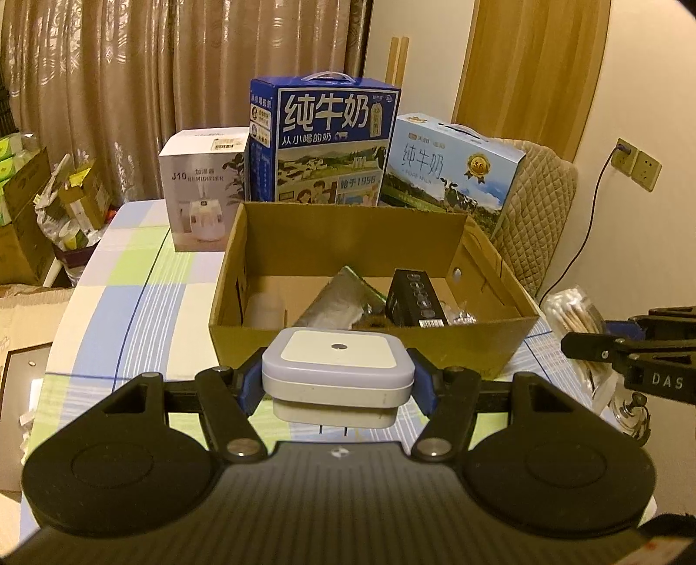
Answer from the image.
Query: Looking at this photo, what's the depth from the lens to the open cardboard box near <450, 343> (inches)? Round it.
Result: 12 inches
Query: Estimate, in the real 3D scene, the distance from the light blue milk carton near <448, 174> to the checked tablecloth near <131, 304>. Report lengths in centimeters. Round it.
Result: 61 centimeters
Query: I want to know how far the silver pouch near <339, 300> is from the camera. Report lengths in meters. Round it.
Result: 0.41 meters
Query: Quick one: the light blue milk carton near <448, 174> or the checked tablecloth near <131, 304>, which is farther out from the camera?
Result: The light blue milk carton
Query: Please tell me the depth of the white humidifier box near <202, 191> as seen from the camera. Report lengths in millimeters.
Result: 448 millimeters
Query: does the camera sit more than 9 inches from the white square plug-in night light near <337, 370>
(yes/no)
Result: No
